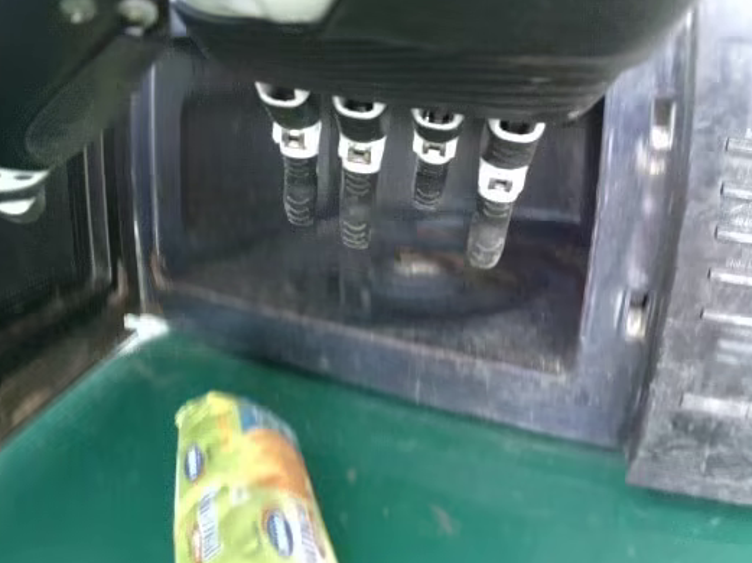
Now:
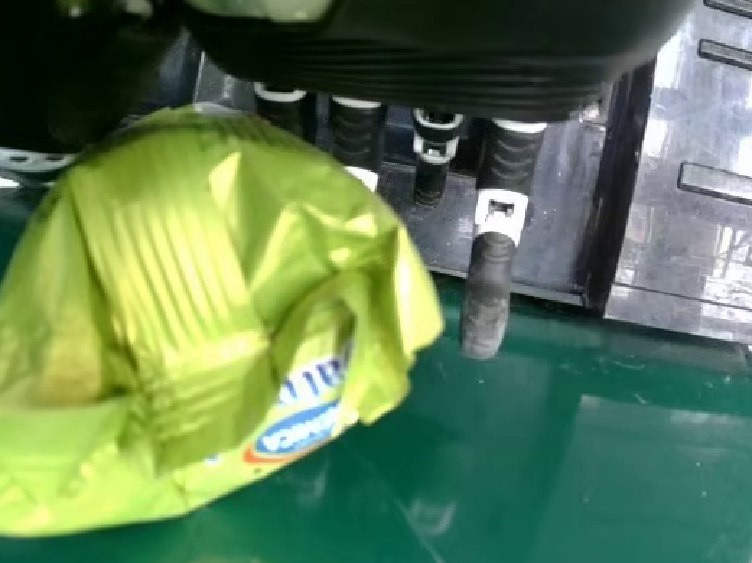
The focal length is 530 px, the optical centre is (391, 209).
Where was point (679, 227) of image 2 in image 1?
[679, 435]
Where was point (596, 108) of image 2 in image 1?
[637, 332]
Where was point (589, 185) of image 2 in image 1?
[631, 383]
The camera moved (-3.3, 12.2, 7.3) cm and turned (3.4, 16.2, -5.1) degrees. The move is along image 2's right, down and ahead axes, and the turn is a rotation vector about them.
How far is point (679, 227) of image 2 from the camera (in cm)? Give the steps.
Same point in image 1: (679, 435)
Lens distortion: too large to triangulate
Estimated depth ≈ 15.8 cm
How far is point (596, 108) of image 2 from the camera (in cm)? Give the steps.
Same point in image 1: (637, 332)
Lens distortion: too large to triangulate
Estimated depth ≈ 18.8 cm
